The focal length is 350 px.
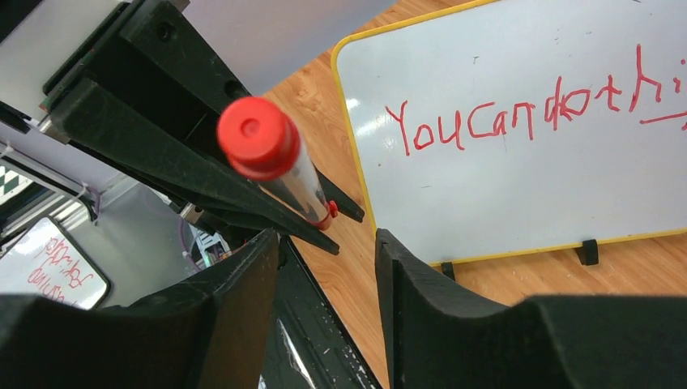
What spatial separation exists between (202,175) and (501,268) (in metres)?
0.397

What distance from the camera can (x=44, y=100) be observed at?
13.1 centimetres

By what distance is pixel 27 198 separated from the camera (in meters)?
0.761

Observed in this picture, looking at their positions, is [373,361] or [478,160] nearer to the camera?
[478,160]

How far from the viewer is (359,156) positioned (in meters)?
0.384

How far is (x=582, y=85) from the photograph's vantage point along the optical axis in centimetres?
32.7

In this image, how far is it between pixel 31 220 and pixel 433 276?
0.942m

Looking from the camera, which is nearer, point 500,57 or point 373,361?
point 500,57

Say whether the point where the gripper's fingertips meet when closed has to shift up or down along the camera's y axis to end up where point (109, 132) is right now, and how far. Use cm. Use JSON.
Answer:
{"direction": "up", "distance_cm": 4.2}

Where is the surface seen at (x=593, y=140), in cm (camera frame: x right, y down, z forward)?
(25.3, -5.2, 34.6)

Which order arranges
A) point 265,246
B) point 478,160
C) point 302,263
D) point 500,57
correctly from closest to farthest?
point 265,246 → point 500,57 → point 478,160 → point 302,263

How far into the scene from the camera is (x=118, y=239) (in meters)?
0.640

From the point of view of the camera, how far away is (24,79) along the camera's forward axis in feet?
0.418

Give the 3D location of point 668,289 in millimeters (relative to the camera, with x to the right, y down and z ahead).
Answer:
(354, 105, 373)

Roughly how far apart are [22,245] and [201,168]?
2.670ft

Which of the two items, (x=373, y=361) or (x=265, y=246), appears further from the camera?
(x=373, y=361)

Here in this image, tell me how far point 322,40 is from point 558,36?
1.783 feet

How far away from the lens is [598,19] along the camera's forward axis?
304mm

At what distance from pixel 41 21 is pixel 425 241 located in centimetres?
37.9

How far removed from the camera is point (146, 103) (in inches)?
5.92

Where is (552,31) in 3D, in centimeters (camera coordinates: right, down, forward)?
(19.2, -14.6, 31.2)

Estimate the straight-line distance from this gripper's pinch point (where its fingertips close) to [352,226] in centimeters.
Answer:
37.0

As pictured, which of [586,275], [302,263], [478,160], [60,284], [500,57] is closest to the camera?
[500,57]

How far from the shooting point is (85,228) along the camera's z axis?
67.9 cm

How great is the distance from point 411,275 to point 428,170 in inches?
11.84

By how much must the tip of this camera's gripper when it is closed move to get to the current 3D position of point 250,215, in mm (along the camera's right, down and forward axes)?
(-43, -7, 40)

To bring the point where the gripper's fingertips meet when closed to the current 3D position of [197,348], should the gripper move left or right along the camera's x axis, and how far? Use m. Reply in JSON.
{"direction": "left", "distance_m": 0.022}
